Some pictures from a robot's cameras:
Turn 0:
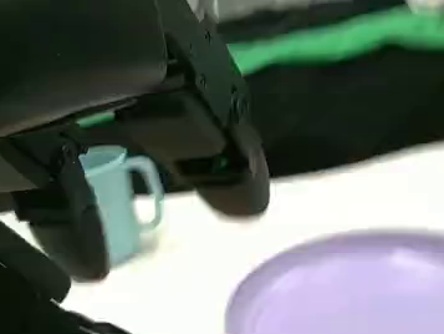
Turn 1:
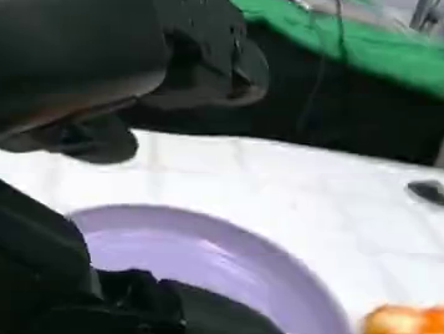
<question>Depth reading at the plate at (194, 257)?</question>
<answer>The camera is 33.8 cm from the plate at (194, 257).</answer>
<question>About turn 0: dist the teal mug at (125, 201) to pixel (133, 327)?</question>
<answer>Somewhere around 12.3 cm.</answer>
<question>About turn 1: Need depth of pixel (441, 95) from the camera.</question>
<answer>That's 84.9 cm.</answer>
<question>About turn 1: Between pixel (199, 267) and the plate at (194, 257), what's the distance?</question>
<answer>Roughly 1.0 cm.</answer>
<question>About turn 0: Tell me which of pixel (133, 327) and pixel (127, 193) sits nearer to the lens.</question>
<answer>Pixel (133, 327), it seems.</answer>
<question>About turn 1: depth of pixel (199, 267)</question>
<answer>I'd say 33.2 cm.</answer>
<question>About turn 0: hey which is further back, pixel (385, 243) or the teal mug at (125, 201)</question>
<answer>That's the teal mug at (125, 201).</answer>
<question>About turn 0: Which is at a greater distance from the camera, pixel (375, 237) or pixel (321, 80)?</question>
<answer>Pixel (321, 80) lies farther out.</answer>
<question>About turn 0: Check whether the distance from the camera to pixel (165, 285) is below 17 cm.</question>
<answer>No</answer>
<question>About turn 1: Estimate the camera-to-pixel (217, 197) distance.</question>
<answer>Depth: 44.1 cm.</answer>
